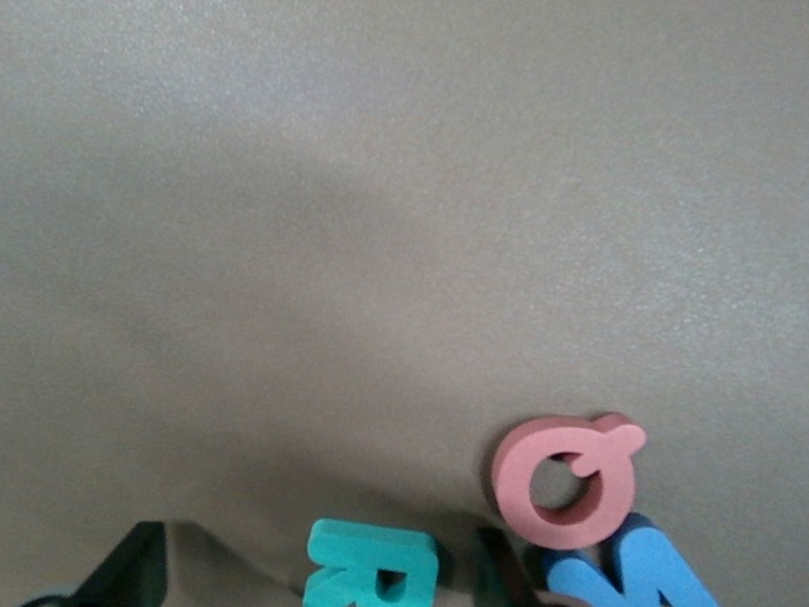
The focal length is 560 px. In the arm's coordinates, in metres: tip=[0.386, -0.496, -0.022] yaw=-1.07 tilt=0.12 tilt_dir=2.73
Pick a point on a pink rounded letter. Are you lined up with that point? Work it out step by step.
Pink rounded letter: pixel (597, 448)
Where the gripper would land: (320, 556)
Gap right in the picture: about 0.070 m
Gap up in the picture: about 0.041 m
Picture right, in the arm's axes = (cos(yaw), sin(yaw)) = (cos(-1.07), sin(-1.07)) = (0.480, -0.877)
Picture up, in the arm's axes = (-sin(yaw), cos(yaw)) = (0.877, 0.480)
Move = gap right * picture right + gap up * picture up = 0.070 * (0.480, -0.877) + 0.041 * (0.877, 0.480) = (0.070, -0.042) m
Goal = tip + move = (0.386, -0.496) + (0.070, -0.042) = (0.456, -0.538) m
Distance to move = sqrt(0.070^2 + (-0.042)^2) = 0.082 m
Lined up (within 0.02 m)? 0.082 >= 0.02, so no
